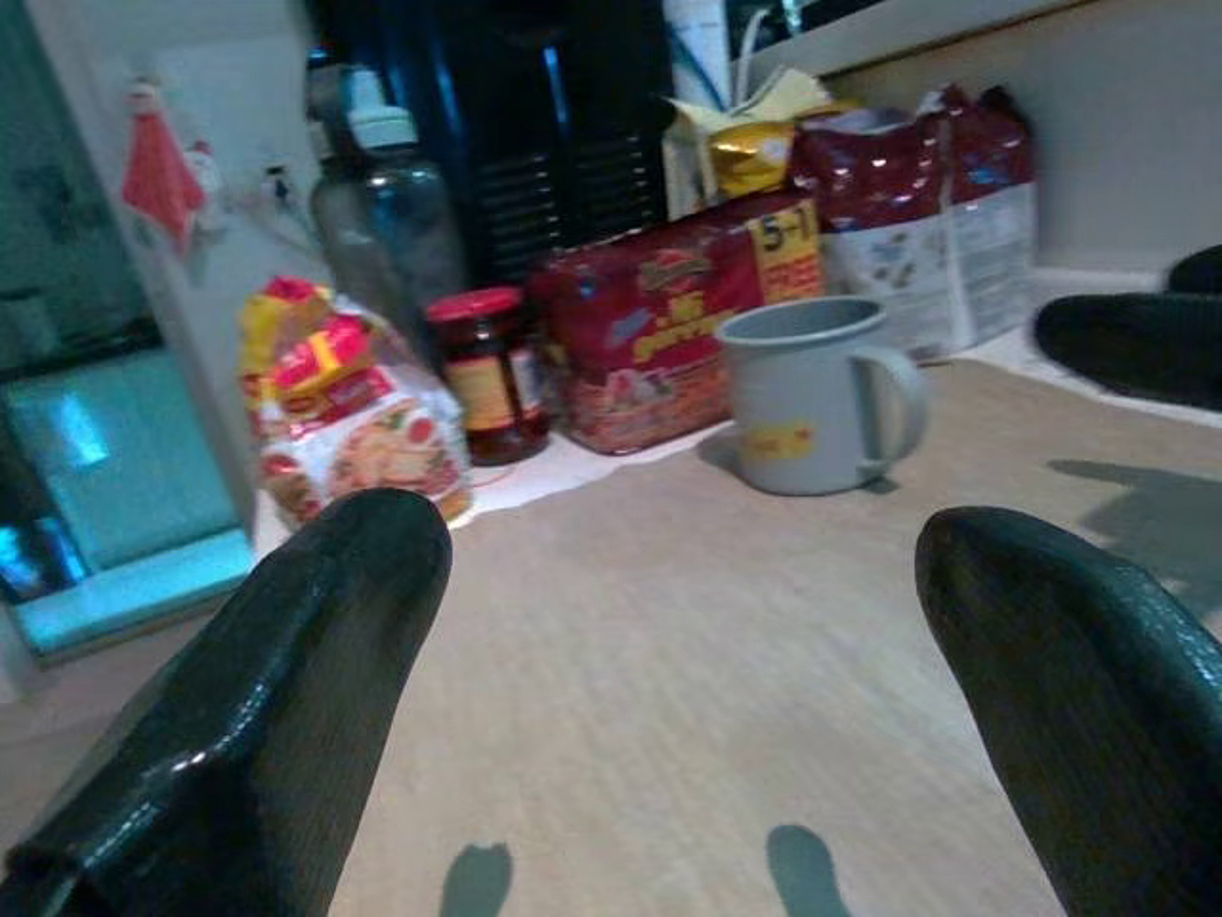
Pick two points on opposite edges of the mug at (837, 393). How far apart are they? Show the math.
Physical span ≈ 9.0 cm
Edges: (734, 408), (925, 381)
Apparent span = √((925 − 734)² + (408 − 381)²) = 193 px
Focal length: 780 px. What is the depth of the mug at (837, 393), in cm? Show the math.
Distance = focal length × physical span ÷ apparent span = 780 × 9.0 ÷ 193 = 36.4 cm
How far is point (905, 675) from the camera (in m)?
0.249
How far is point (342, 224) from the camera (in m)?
0.506
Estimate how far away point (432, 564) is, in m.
0.096
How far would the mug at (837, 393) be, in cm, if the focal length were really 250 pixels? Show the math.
Distance = focal length × physical span ÷ apparent span = 250 × 9.0 ÷ 193 = 11.7 cm
